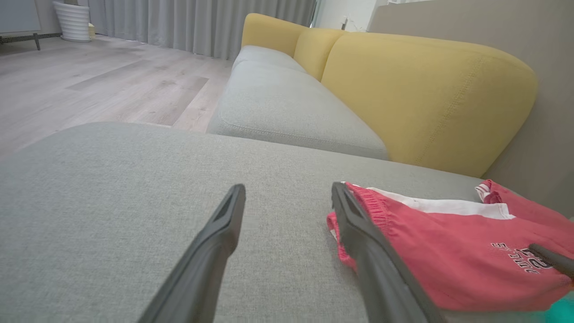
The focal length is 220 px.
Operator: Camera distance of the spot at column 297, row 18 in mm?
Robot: 3235
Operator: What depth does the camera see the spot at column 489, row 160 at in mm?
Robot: 687
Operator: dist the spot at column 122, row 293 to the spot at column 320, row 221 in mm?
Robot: 200
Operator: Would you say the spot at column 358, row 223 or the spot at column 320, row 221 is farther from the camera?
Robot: spot at column 320, row 221
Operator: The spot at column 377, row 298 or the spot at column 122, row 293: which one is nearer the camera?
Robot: spot at column 377, row 298
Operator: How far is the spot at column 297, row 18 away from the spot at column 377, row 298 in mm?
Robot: 3938
